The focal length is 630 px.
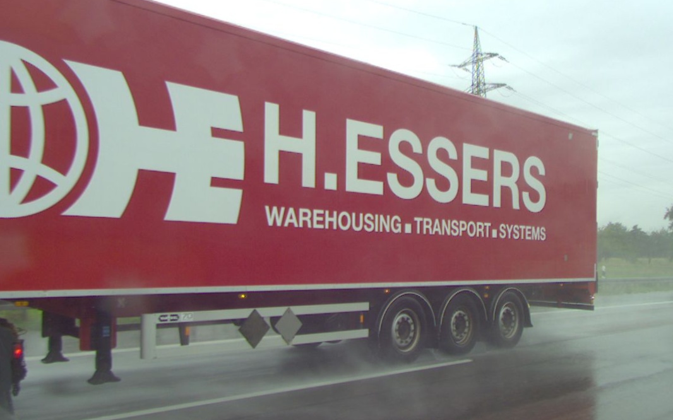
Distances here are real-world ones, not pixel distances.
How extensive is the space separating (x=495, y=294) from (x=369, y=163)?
244 centimetres

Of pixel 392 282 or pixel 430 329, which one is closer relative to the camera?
pixel 392 282

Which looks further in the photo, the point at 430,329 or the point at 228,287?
the point at 430,329

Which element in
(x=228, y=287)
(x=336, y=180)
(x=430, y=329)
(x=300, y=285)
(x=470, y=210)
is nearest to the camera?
(x=228, y=287)

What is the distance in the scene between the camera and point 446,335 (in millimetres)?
9403

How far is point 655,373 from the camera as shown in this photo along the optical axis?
8.18 m

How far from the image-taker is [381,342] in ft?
26.7

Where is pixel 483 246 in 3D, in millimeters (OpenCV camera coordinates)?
(2290, 545, 9791)

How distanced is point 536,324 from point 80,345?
6.94m

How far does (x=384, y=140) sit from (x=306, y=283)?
7.52 ft

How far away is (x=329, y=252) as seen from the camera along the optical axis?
7.96m

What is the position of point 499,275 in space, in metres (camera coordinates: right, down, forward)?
(2.67, 1.05, 10.33)

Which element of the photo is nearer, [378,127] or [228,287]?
[228,287]

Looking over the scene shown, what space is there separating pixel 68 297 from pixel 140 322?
9.92 ft

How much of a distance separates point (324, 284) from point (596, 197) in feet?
23.7

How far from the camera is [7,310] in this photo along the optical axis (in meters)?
7.12

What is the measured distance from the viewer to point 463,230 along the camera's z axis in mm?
9717

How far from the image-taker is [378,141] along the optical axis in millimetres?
8576

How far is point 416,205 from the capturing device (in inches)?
356

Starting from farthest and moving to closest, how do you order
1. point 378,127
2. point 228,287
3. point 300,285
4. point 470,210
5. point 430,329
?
point 470,210
point 430,329
point 378,127
point 300,285
point 228,287

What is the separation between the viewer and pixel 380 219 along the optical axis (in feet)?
27.9

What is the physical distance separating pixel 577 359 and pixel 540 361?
60 cm

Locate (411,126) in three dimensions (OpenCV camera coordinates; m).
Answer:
(1.06, -1.13, 9.00)
